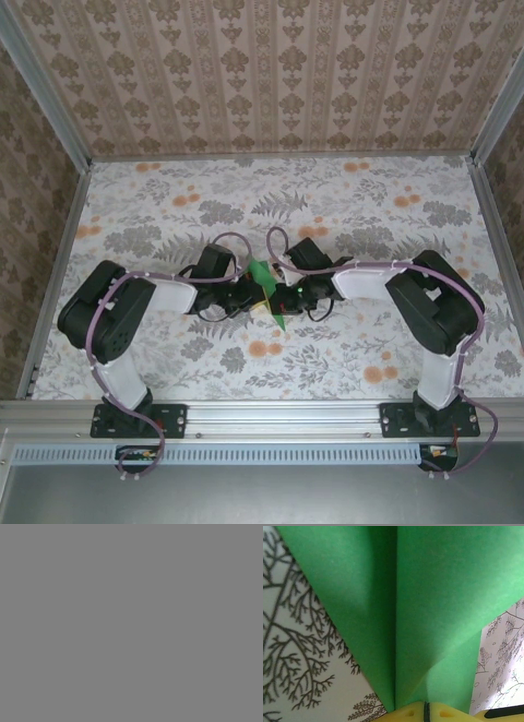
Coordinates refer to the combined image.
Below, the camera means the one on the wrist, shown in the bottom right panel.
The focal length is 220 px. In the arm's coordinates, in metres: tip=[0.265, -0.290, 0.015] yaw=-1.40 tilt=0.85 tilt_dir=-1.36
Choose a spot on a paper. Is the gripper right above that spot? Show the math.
Paper: pixel (477, 579)
Spot straight below the gripper: (420, 709)
Error right in the image ≈ -0.003 m
Error up in the image ≈ 0.058 m
Image right, in the arm's axes = (cos(yaw), sin(yaw)) = (cos(-1.40), sin(-1.40)) = (0.170, -0.985)
Image up, in the arm's axes = (-sin(yaw), cos(yaw)) = (0.985, 0.170)
Move = error right × image right + error up × image up = -0.003 × (0.170, -0.985) + 0.058 × (0.985, 0.170) = (0.057, 0.013) m
Target = tip + move = (0.265, -0.290) + (0.057, 0.013) = (0.322, -0.277) m
Distance to move = √(0.057² + 0.013²) = 0.058 m
Lined up (within 0.02 m)? 0.058 ≥ 0.02, so no
